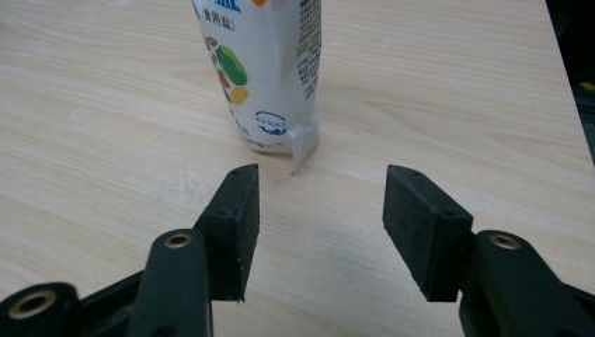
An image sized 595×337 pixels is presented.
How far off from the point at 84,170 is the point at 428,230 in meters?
0.202

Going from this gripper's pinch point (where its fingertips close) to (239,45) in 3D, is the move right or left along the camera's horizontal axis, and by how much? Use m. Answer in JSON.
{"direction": "left", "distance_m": 0.032}

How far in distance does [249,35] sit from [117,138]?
0.142m

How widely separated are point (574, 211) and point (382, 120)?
11.9 centimetres

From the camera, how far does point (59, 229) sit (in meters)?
0.165

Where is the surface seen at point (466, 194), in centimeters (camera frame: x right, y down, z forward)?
(9.8, 1.5, 17.5)

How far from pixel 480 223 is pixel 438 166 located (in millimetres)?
41

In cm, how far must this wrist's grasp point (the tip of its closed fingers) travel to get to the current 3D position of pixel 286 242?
5.8

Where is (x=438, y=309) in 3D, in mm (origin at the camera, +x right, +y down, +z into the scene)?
(64, 64, 137)

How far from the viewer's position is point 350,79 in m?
0.240

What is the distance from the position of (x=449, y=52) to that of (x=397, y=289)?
214mm

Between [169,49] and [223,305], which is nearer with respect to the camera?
[223,305]

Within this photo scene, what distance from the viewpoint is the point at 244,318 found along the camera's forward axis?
137 mm

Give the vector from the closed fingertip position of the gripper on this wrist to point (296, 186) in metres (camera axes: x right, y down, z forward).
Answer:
(-0.009, 0.004, 0.068)

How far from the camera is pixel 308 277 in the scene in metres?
0.147

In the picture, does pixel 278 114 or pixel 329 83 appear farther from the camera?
pixel 329 83

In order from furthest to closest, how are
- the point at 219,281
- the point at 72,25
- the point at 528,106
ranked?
the point at 72,25 → the point at 528,106 → the point at 219,281

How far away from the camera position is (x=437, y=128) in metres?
0.207

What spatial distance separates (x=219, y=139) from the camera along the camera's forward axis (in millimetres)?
204

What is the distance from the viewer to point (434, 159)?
0.627ft

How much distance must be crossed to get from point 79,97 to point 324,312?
236mm

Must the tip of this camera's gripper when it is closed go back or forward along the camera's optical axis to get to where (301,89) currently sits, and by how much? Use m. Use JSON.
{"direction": "forward", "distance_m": 0.029}

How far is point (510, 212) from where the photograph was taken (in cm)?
16.7

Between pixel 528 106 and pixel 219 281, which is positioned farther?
pixel 528 106

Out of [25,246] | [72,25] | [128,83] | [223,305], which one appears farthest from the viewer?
[72,25]

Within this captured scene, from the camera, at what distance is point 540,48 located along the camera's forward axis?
0.265 m

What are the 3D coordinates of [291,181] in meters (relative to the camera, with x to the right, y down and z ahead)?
(-0.003, 0.008, 0.182)
